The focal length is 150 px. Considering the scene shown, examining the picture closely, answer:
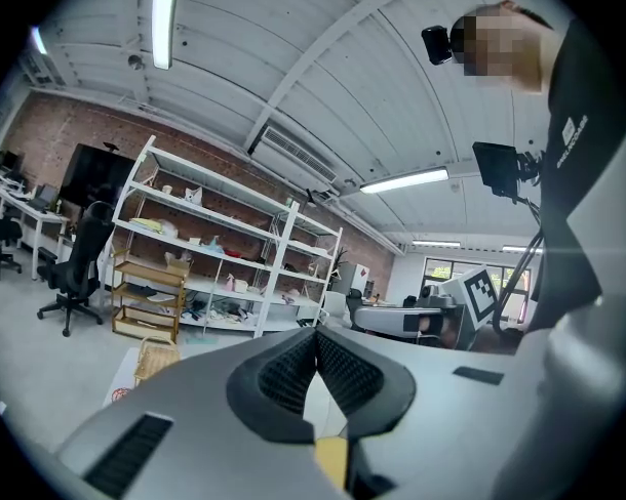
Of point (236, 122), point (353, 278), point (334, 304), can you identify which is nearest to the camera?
point (236, 122)

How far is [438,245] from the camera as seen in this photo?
125.36 inches

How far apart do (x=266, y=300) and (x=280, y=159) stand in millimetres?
1997

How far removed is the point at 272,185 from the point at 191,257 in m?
1.685

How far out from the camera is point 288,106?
4.613 ft

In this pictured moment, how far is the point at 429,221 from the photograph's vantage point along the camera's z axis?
3042mm

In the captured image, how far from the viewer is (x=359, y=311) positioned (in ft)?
0.592

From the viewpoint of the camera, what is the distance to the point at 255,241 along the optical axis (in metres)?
2.379

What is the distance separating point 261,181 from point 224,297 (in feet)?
6.305

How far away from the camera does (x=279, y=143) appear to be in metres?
1.763

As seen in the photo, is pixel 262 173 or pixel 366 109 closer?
pixel 366 109

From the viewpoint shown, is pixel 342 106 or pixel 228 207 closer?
pixel 342 106

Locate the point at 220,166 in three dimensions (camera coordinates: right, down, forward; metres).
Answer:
(-1.387, -1.253, 1.934)

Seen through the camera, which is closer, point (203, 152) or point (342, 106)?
point (342, 106)

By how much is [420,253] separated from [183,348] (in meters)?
6.237

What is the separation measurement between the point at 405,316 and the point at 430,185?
108.49 inches

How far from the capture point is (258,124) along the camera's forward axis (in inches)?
60.64

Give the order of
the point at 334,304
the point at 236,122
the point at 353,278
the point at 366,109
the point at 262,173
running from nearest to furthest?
the point at 366,109, the point at 236,122, the point at 262,173, the point at 334,304, the point at 353,278

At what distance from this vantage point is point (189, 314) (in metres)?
1.440

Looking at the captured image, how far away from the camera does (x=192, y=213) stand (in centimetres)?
176.3

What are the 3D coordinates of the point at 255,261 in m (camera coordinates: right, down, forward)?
(-0.794, 0.164, 2.040)

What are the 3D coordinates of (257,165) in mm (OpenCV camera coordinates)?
(-881, -1340, 2177)

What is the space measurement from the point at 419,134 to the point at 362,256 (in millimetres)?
3147
